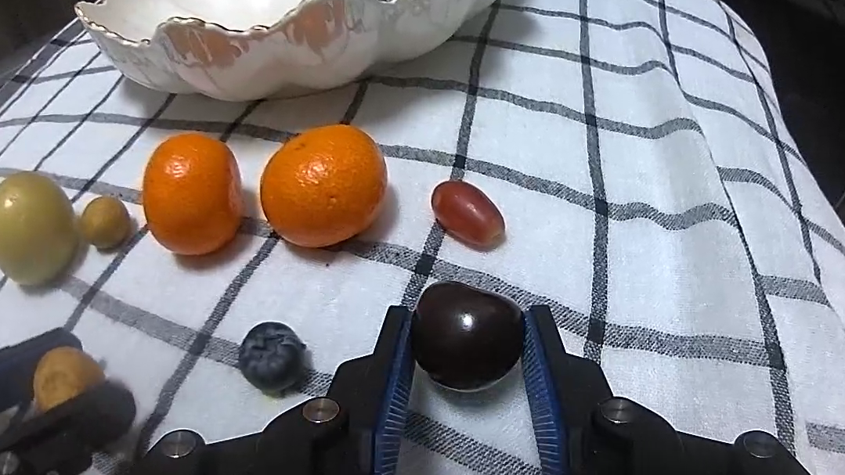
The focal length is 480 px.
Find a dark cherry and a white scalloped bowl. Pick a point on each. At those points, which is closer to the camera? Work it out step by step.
Dark cherry: pixel (467, 333), depth ≈ 10.9 cm
White scalloped bowl: pixel (258, 5), depth ≈ 31.6 cm
Comparison: 10.9 < 31.6
Answer: dark cherry
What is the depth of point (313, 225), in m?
0.151
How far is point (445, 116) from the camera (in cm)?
22.5
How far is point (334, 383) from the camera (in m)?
0.088
